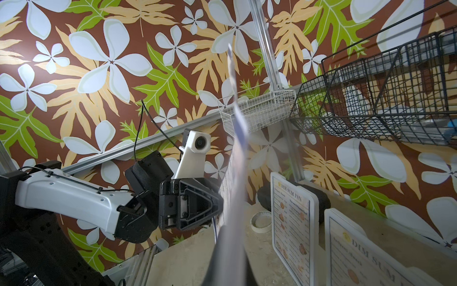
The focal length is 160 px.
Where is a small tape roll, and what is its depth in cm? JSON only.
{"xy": [264, 229], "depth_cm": 54.7}
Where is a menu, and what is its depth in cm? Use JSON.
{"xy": [292, 242], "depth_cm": 37.4}
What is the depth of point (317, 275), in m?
0.313
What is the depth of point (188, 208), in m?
0.231
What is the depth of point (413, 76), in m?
0.310
